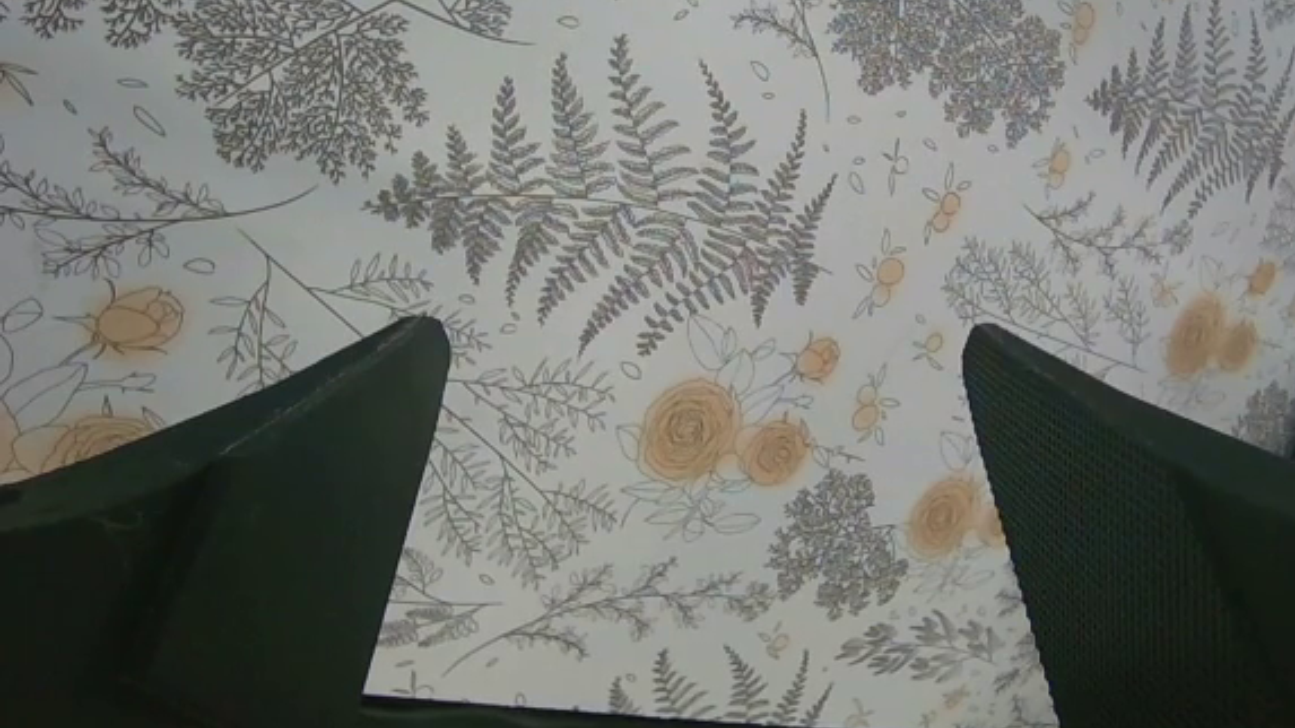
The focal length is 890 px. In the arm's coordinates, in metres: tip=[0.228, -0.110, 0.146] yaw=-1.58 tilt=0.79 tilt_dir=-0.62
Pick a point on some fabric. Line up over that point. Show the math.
Fabric: pixel (715, 46)
Spot straight below the gripper: (479, 198)
Offset right in the picture ≈ 0.077 m
Offset up in the picture ≈ 0.043 m
Picture right, in the arm's axes = (cos(yaw), sin(yaw)) = (cos(-1.58), sin(-1.58)) = (-0.009, -1.000)
Picture up, in the arm's axes = (-sin(yaw), cos(yaw)) = (1.000, -0.009)
Move = offset right × picture right + offset up × picture up = 0.077 × (-0.009, -1.000) + 0.043 × (1.000, -0.009) = (0.042, -0.077) m
New position = tip + move = (0.228, -0.110) + (0.042, -0.077) = (0.270, -0.187) m
Length of the move = √(0.042² + (-0.077)²) = 0.088 m
Already lined up (within 0.02 m)? 0.088 ≥ 0.02, so no
